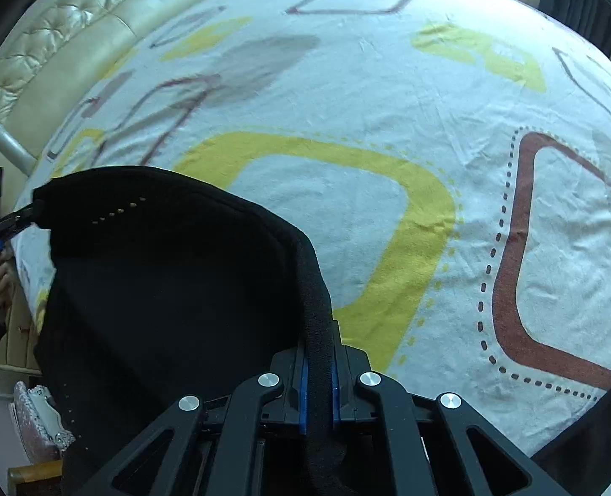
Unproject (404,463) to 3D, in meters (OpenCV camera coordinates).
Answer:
(0.022, 0.048, 0.040)

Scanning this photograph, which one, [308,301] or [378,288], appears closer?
[308,301]

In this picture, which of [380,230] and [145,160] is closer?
[380,230]

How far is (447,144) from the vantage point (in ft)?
0.545

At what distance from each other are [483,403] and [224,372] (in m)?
0.150

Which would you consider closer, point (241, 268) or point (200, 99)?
point (241, 268)

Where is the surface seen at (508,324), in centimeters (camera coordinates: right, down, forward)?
(12.0, 4.4, 11.4)

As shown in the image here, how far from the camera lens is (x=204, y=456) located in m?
0.050

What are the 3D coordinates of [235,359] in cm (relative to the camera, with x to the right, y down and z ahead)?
(-3.8, 5.9, 12.7)

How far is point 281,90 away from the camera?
22.8 centimetres

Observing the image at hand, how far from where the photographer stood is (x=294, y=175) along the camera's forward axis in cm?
18.1

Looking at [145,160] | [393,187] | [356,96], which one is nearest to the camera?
[393,187]

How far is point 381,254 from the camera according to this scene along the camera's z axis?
14.7 centimetres

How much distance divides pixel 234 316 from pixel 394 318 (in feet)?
0.292

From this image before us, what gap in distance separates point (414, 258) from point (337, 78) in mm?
197

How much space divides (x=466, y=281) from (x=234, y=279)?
137 mm

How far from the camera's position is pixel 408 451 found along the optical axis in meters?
0.043

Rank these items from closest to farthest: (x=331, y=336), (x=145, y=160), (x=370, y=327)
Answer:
(x=331, y=336) → (x=370, y=327) → (x=145, y=160)

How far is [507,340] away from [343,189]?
0.144 m

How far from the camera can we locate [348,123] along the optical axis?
0.626 feet

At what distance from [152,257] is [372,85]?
0.240 m

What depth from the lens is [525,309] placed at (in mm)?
114

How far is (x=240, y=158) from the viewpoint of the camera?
0.200 m
